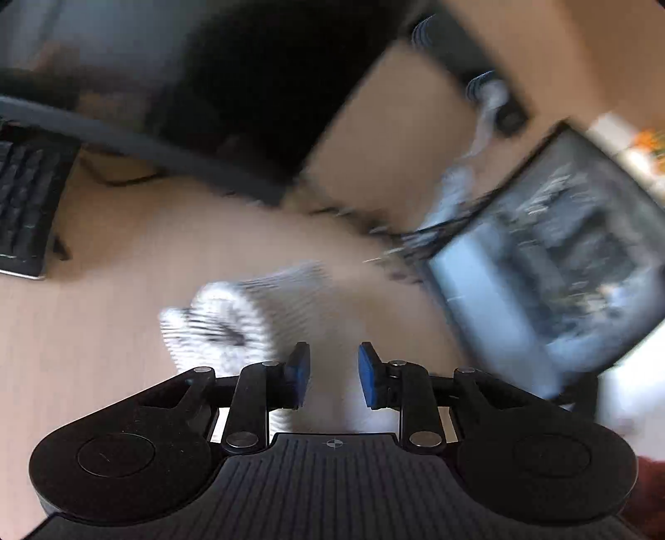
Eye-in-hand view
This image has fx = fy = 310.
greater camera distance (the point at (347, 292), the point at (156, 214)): The point at (347, 292).
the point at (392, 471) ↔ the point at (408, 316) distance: 42.3 centimetres.
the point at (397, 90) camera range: 37.7 centimetres.
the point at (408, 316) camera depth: 46.0 centimetres.
